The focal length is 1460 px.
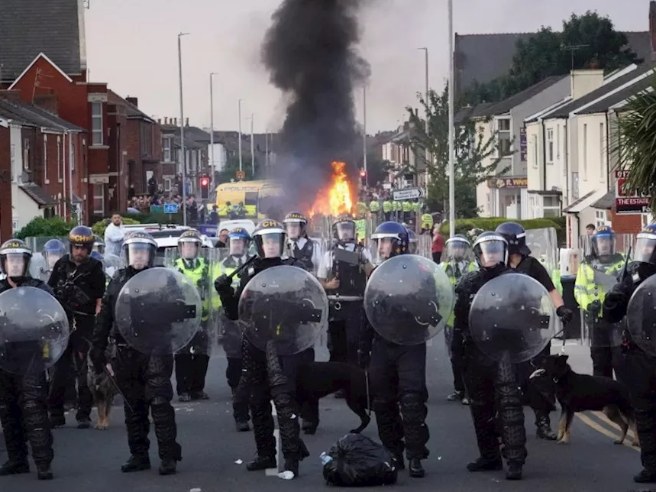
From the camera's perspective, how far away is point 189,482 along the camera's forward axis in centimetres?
1065

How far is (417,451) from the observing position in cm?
1064

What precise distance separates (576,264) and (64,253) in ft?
29.3

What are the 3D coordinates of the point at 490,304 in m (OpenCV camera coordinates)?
(1.19, 0.43, 10.63)

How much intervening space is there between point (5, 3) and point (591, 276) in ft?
198

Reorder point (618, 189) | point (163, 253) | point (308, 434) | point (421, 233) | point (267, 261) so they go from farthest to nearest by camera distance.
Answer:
1. point (421, 233)
2. point (618, 189)
3. point (163, 253)
4. point (308, 434)
5. point (267, 261)

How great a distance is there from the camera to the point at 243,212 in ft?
169

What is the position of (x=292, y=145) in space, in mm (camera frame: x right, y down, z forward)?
(-1304, -3729, 54186)

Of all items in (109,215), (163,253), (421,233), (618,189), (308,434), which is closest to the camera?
(308,434)

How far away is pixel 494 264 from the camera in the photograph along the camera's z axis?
35.7 feet

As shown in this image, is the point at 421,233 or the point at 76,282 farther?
the point at 421,233

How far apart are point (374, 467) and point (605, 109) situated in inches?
1368

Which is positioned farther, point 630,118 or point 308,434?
point 630,118

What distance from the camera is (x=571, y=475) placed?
10730 mm

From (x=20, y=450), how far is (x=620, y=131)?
1148 centimetres

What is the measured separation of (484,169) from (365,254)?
135ft

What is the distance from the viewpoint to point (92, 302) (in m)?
13.2

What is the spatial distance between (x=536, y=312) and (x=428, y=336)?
82 cm

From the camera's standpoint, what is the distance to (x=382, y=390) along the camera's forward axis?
1083 cm

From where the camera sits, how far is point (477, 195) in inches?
2833

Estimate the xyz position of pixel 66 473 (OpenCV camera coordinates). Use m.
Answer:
(-1.99, 1.74, 11.19)

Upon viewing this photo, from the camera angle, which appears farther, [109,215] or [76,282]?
[109,215]

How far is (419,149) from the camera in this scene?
60.2 m
